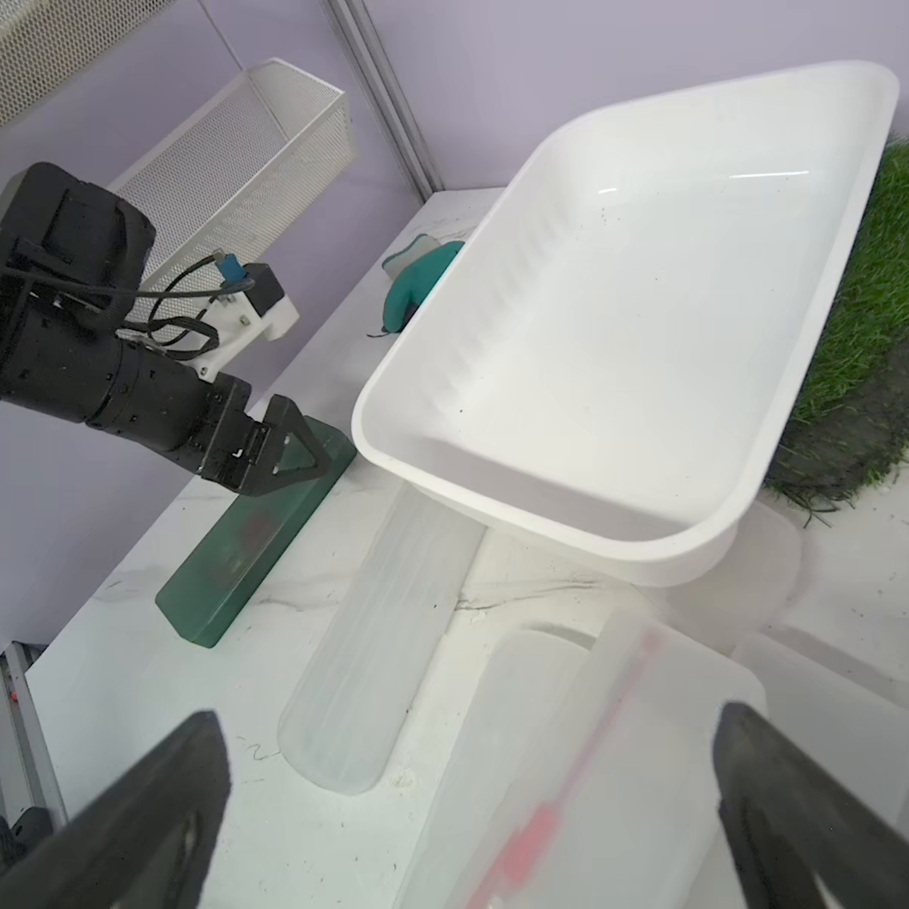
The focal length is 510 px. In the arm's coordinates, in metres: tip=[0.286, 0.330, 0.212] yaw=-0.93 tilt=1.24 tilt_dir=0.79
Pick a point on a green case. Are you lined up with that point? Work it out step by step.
Green case: at (201, 601)
Spot straight below the gripper: (622, 849)
Gap right in the picture ≈ -0.307 m
Gap up in the picture ≈ 0.165 m
Picture right, in the arm's axes = (cos(yaw), sin(yaw)) = (cos(-0.93), sin(-0.93)) = (0.598, -0.802)
Picture up, in the arm's axes = (-sin(yaw), cos(yaw)) = (0.802, 0.598)
Move = gap right · picture right + gap up · picture up = -0.307 · (0.598, -0.802) + 0.165 · (0.802, 0.598) = (-0.051, 0.345) m
New position = tip + move = (0.286, 0.330) + (-0.051, 0.345) = (0.235, 0.675) m
Length of the move = √((-0.051)² + 0.345²) = 0.349 m
Lined up (within 0.02 m)? 0.349 ≥ 0.02, so no
